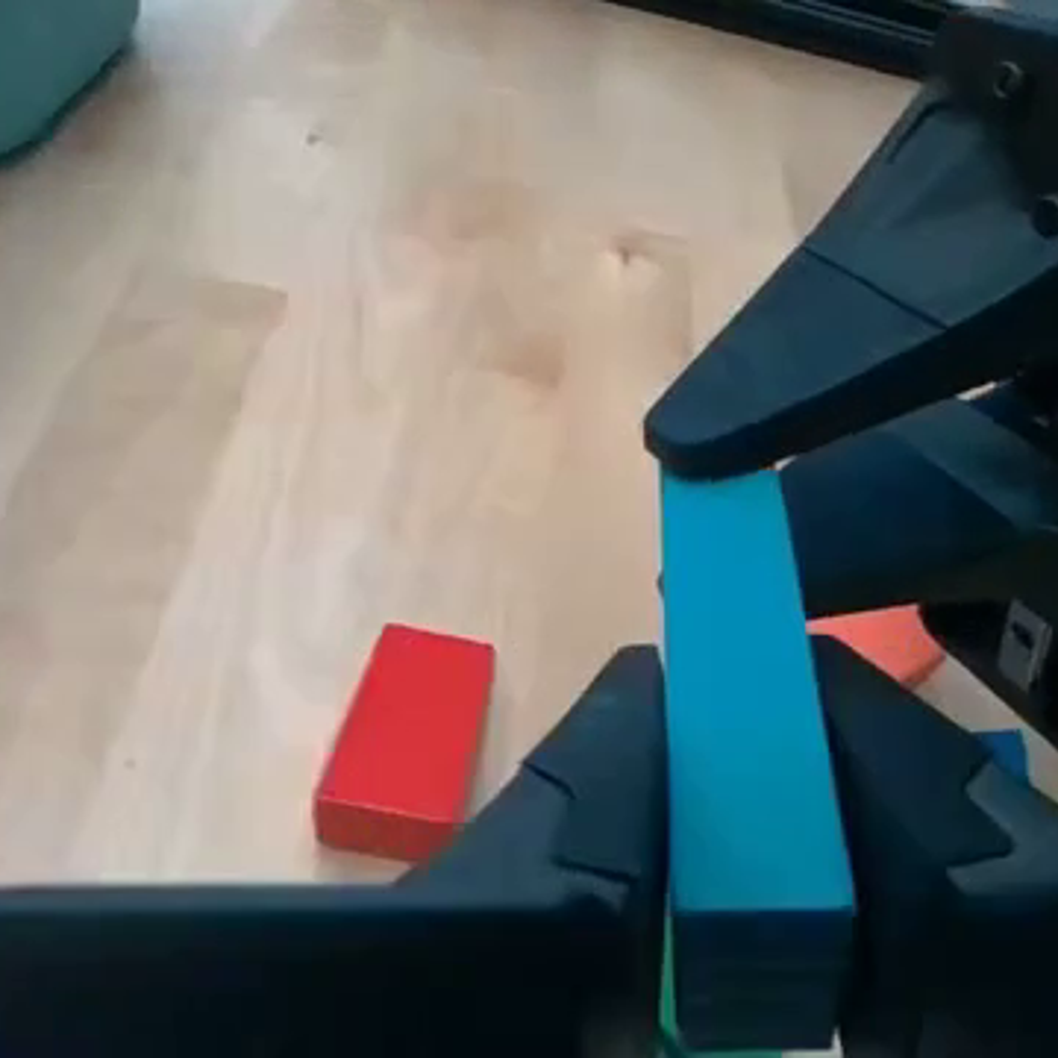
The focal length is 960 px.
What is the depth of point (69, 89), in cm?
34.0
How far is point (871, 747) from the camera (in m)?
0.078
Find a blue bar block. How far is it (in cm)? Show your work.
Pixel: (750, 739)
Edge pixels: (667, 764), (828, 763)
Size in pixels = sqrt((828 - 667)^2 + (764 - 763)^2) = 161 px
Actual size ≈ 1.4 cm
Distance = focal length * actual size / size in pixels = 960 * 1.4 / 161 = 8.3 cm
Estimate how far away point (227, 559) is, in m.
0.249
